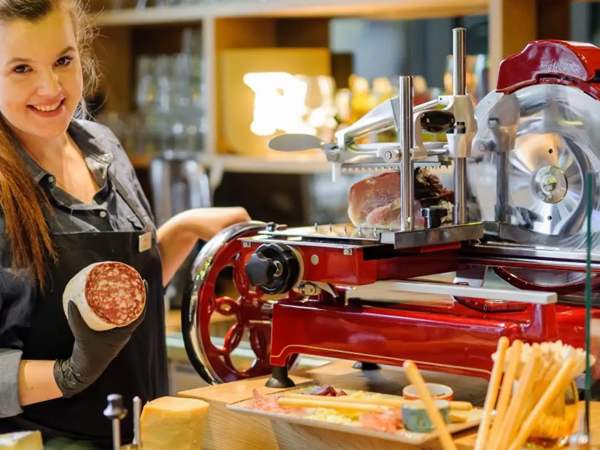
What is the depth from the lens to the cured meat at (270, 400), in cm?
157.6
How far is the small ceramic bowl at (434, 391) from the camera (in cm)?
156.0
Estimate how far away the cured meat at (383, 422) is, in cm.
143.7
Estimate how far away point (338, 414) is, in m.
1.462
